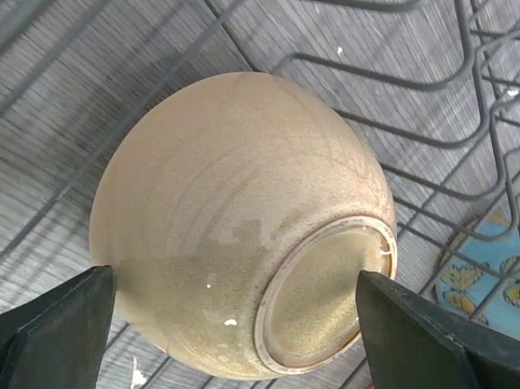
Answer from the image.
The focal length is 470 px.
Which is nearer to the fingertips of the gripper, the rack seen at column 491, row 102 or the bowl seen at column 243, row 214?

the bowl

